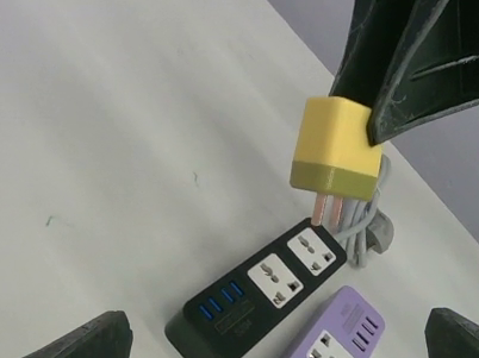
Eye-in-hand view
### The arm must reach the black power strip, starting from the yellow plug; which direction across the image is that, left or right?
left

### Compared with the yellow plug, which side edge of the frame is the black power strip closer to, left or right?
left

